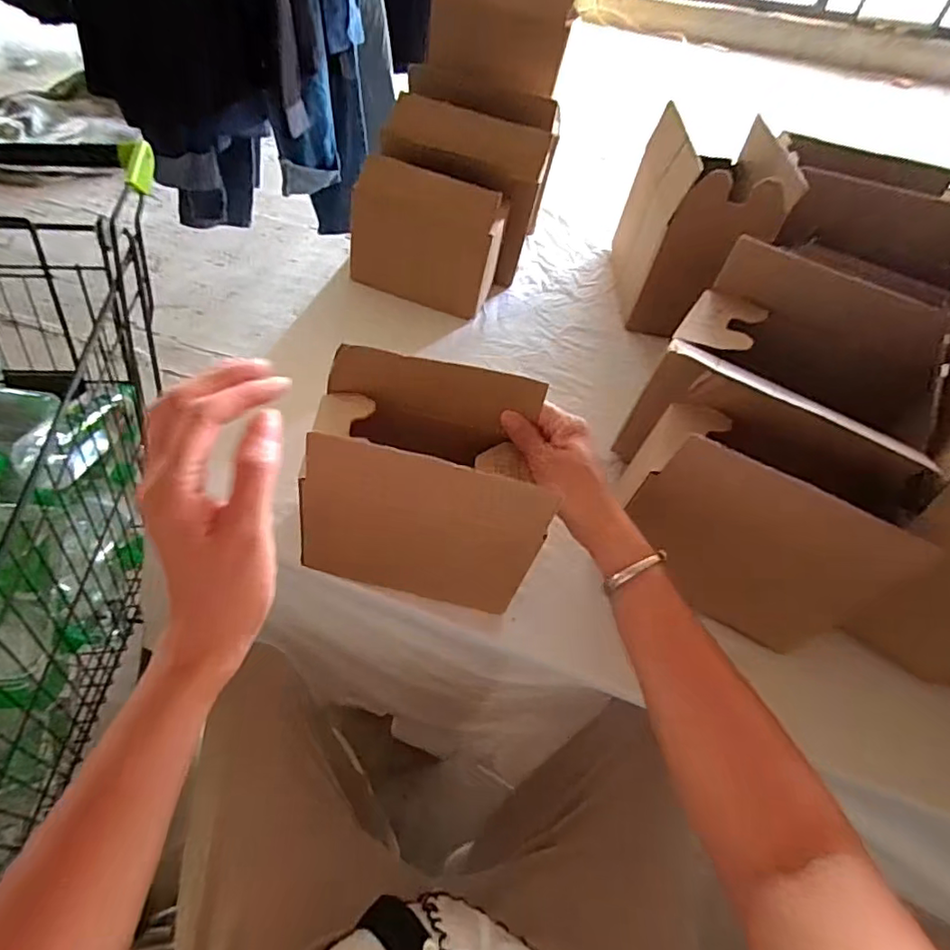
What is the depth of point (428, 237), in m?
0.745
